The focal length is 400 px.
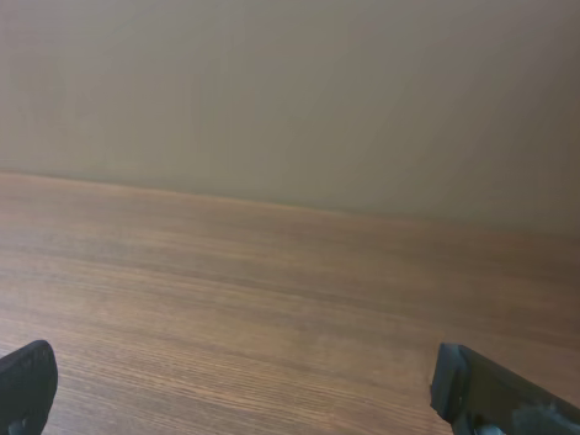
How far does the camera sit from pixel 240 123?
2.011ft

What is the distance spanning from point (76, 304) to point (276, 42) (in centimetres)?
42.5

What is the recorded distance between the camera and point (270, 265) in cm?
47.9

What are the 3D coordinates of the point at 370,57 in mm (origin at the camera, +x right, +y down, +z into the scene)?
(107, -218, 553)

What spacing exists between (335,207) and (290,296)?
9.90 inches

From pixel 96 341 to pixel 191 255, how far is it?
16.5cm

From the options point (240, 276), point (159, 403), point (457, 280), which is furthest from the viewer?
point (457, 280)

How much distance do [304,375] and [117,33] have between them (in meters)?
0.55

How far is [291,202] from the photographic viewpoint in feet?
2.15

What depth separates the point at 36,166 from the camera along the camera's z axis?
687mm

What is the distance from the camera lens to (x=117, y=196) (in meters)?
0.63

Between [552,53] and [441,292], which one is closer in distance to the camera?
[441,292]

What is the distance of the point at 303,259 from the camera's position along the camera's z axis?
19.54 inches

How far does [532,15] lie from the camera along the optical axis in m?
0.51

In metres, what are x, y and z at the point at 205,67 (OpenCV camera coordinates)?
(-0.127, -0.224, 0.584)

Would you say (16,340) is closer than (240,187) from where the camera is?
Yes

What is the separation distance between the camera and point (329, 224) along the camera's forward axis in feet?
1.93

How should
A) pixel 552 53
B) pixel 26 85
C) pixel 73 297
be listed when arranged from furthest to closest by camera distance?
pixel 26 85
pixel 552 53
pixel 73 297

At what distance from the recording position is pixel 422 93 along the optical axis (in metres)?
0.56

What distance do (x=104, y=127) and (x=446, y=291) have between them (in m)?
0.57

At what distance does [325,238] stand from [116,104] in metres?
0.40

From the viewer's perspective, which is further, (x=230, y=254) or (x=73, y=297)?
(x=230, y=254)

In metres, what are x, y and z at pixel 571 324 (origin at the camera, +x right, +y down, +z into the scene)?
(0.280, 0.107, 0.426)
